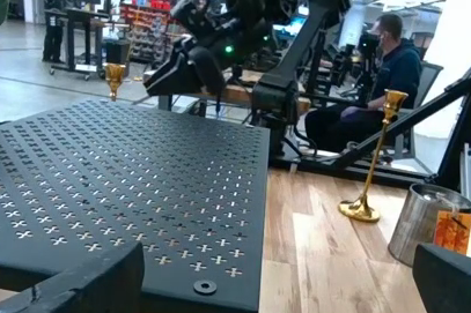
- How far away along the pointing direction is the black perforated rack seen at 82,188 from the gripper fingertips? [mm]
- Around 113 mm forward.
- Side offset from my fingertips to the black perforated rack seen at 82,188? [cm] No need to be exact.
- It comes to 11 cm left.
